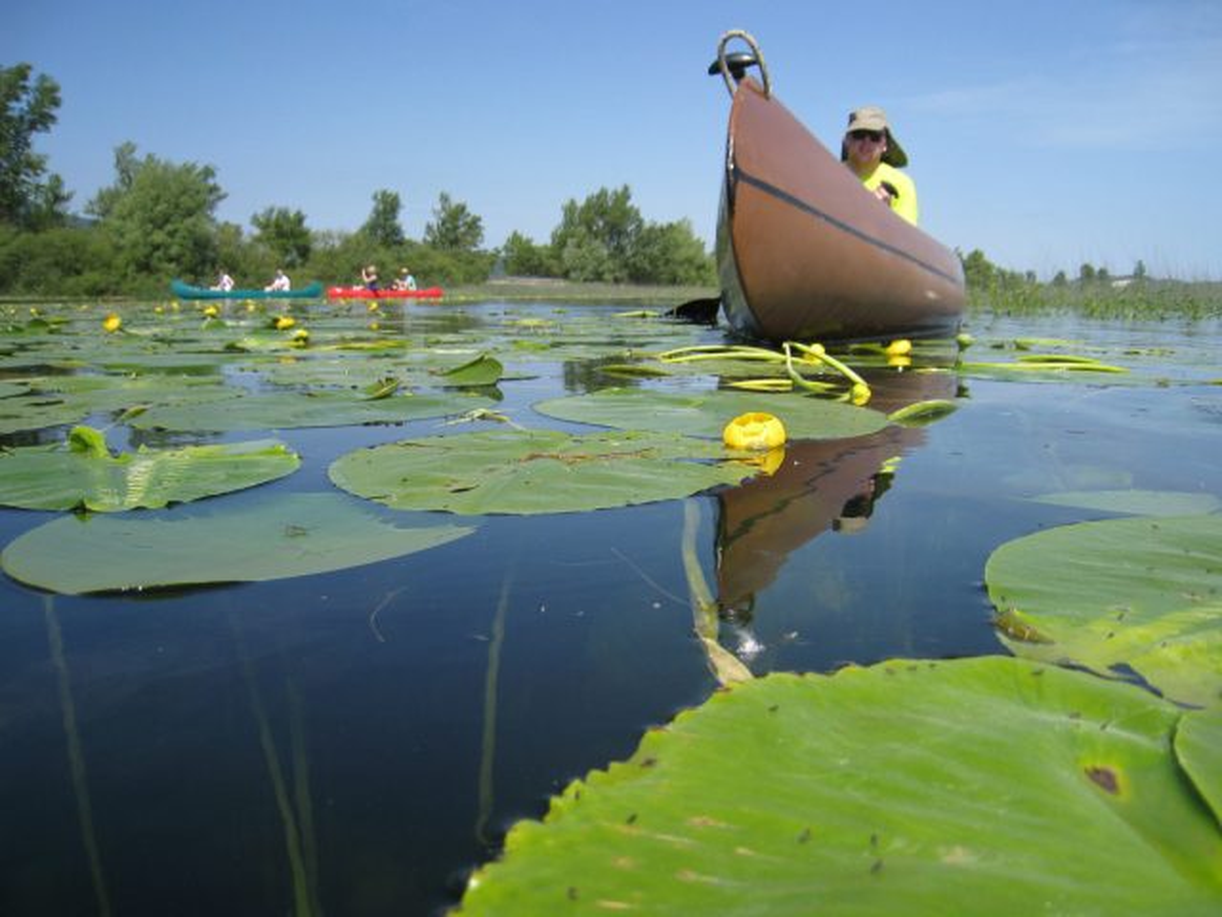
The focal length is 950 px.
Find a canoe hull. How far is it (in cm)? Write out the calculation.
Pixel: (820, 241)
Endpoints: (726, 153), (934, 335)
Span in pixels = √((934 - 726)² + (335 - 153)²) = 276 px
Physical span ≈ 95.0 cm
Distance from the camera = focal length × physical span / span in pixels = 950 × 95.0 / 276 = 327.0 cm
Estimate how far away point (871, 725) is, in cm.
99.1
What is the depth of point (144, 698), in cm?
107.3
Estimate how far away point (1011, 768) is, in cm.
95.3
